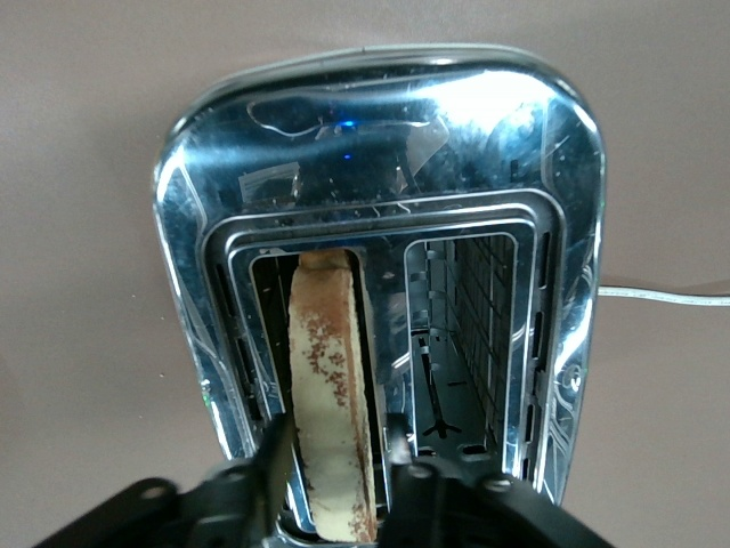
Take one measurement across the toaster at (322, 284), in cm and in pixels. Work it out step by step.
Physical size ≈ 14.9 cm
Endpoints: (173, 290), (598, 273)
Size in the image = sqrt((598 - 173)^2 + (290 - 273)^2) = 425 px
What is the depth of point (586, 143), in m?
0.134
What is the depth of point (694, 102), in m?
0.301
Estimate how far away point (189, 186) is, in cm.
13.7
